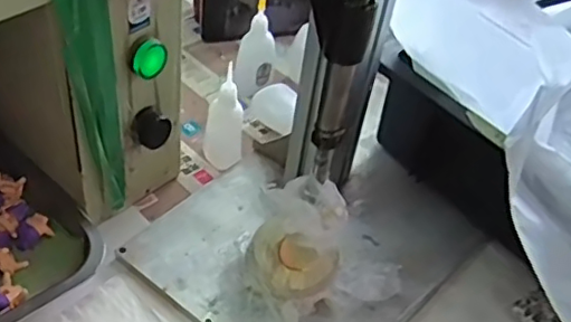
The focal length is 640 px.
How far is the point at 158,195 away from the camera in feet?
1.850

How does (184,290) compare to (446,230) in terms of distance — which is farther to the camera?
(446,230)

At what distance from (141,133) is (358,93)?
0.173 meters

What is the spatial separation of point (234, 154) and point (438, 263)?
0.197 metres

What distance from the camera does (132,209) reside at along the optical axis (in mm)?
543

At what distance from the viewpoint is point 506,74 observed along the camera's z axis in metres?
0.486

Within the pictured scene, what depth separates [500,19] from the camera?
1.540 feet

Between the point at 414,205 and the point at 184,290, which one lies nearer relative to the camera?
the point at 184,290

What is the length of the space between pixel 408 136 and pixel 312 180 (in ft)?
0.659

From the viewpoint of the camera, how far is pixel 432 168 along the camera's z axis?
0.570 m

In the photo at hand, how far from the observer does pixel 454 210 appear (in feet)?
1.856

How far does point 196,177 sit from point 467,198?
0.229 meters

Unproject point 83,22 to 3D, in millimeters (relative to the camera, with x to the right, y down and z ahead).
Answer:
(-131, -89, 406)

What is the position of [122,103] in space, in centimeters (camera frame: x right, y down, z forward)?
(-12.2, -4.3, 47.0)

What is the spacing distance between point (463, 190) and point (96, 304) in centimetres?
30.9

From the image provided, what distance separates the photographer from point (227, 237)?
0.516m

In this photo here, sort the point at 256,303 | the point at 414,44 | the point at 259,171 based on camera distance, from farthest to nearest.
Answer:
the point at 259,171 > the point at 414,44 > the point at 256,303

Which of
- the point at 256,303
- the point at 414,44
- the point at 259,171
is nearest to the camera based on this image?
the point at 256,303

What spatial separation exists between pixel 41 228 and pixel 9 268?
4.8cm

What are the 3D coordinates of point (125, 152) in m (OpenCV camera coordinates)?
(-0.129, -0.007, 0.504)

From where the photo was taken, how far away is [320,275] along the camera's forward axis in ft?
1.493

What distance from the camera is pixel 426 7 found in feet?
1.619

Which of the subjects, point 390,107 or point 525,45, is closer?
point 525,45
